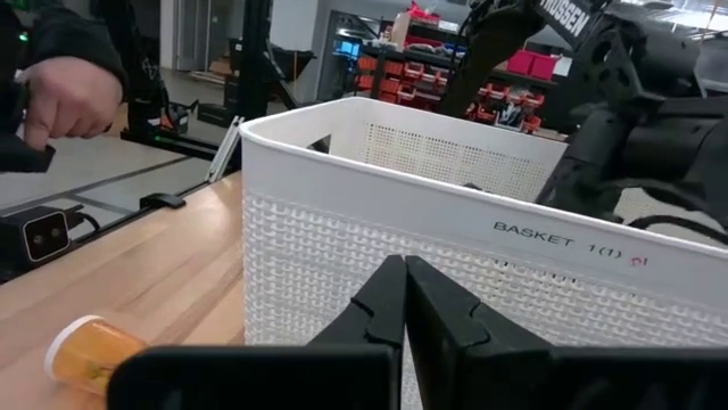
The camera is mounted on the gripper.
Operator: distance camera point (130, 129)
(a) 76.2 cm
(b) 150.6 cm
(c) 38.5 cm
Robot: (a)
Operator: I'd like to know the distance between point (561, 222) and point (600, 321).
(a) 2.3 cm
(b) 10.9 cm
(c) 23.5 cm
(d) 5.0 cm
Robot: (d)
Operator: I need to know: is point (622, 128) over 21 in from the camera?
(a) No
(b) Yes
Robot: (a)
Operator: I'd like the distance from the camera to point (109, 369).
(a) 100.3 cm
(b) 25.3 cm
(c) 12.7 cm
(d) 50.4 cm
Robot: (b)
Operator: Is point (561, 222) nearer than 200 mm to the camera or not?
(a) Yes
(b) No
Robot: (a)
